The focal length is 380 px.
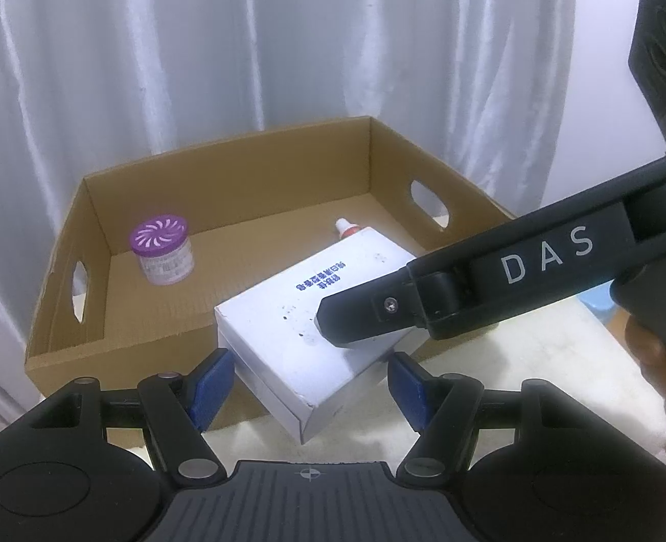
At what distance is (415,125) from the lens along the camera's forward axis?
63.0cm

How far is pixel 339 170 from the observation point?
0.50 m

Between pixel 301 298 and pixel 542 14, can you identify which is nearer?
pixel 301 298

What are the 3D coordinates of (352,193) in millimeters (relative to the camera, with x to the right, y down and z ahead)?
(29, -111, 535)

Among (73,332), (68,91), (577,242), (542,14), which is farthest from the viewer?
(542,14)

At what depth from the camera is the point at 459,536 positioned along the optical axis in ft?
0.14

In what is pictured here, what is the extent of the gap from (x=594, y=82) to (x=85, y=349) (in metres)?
1.10

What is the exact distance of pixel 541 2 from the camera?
579mm

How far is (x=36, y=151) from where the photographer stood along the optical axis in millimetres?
445

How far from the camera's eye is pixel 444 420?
0.08 meters

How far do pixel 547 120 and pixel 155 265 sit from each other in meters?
0.93

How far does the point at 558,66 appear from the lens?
0.70m

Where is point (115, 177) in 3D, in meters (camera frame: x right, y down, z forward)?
(-0.262, -0.113, 0.394)

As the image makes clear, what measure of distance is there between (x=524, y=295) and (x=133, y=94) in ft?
1.68

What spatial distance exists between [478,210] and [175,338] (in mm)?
269

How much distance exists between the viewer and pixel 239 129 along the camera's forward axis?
0.54m

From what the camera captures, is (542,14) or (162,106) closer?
(162,106)
